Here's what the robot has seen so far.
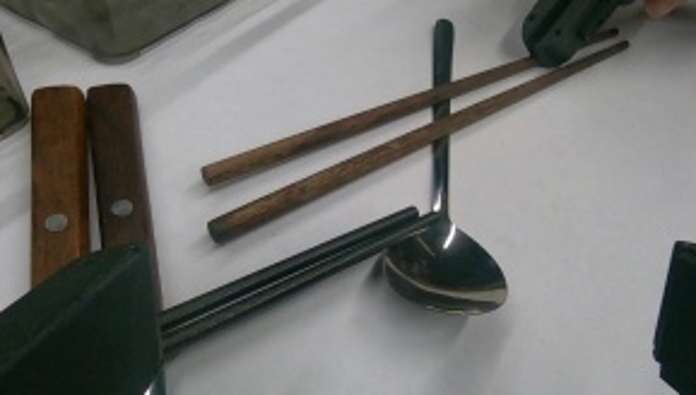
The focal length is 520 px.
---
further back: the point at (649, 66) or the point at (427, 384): point at (649, 66)
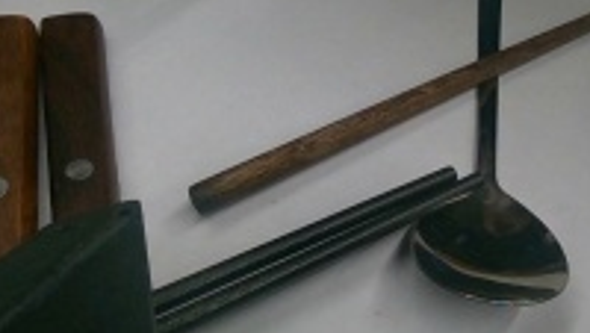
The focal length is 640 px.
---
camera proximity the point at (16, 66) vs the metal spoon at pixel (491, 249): metal spoon at pixel (491, 249)
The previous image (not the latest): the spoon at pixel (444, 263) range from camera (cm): 15.8
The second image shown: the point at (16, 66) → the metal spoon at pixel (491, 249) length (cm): 13.0
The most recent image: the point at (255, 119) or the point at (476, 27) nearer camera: point at (255, 119)
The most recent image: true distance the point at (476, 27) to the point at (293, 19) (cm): 6.4
